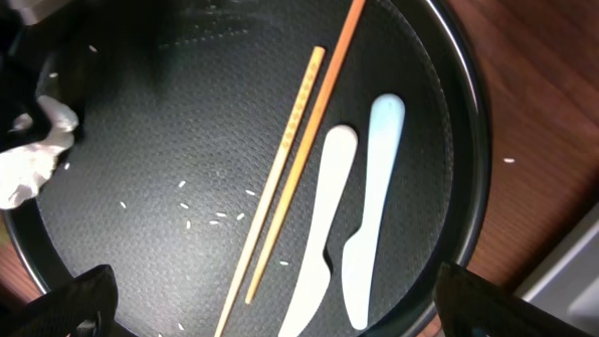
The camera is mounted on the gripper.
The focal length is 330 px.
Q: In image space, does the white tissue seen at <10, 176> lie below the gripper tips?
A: no
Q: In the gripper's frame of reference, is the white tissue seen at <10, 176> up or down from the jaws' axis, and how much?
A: down 32 millimeters
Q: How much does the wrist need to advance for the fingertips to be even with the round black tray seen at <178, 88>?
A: 174 millimeters
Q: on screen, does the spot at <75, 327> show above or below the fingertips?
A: below
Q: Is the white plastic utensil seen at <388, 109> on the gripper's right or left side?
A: right
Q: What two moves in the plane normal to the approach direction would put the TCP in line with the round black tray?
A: left 73 millimeters, up 27 millimeters
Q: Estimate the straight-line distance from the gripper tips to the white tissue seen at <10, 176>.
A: 245 millimeters
